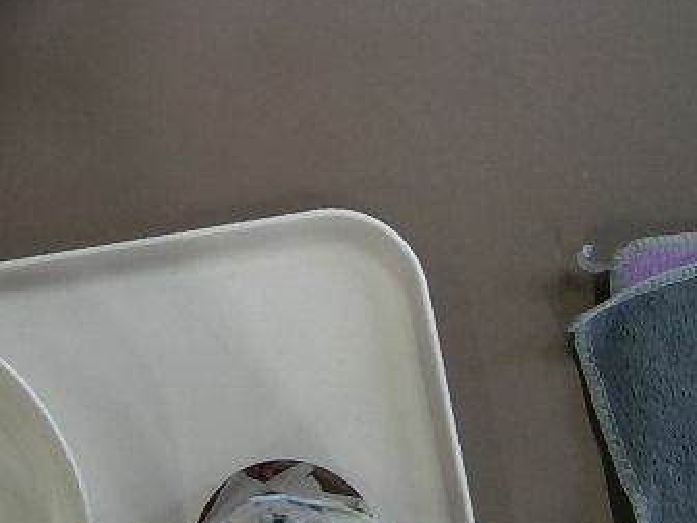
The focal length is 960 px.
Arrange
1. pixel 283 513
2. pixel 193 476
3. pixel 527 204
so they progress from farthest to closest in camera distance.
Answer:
1. pixel 527 204
2. pixel 193 476
3. pixel 283 513

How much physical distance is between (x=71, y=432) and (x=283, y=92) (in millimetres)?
150

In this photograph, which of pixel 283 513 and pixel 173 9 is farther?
pixel 173 9

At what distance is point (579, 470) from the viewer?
14.17 inches

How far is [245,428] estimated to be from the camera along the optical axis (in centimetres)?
35.0

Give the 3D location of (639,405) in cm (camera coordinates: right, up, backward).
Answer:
(10.2, -5.1, -35.6)

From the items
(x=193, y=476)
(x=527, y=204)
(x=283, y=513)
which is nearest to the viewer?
(x=283, y=513)

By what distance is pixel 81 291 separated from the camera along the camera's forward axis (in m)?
0.351

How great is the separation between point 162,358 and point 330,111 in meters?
0.113

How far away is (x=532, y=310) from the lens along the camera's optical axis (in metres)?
0.365

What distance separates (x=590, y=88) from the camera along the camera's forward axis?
37.7 centimetres

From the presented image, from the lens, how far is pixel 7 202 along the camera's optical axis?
1.157 feet

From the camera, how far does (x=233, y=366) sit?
35.2 cm

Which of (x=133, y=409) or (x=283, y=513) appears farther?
(x=133, y=409)

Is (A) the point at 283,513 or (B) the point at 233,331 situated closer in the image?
(A) the point at 283,513

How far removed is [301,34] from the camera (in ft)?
1.215

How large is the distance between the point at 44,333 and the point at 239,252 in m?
0.079

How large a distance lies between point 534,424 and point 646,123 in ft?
0.398

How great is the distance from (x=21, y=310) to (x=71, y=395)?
3.7cm

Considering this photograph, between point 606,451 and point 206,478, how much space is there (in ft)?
0.474

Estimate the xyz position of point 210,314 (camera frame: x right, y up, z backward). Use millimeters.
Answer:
(-51, -20, -354)

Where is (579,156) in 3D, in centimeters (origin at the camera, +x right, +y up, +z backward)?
(8.6, 4.0, -37.3)

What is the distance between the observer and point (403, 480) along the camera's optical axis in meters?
0.353
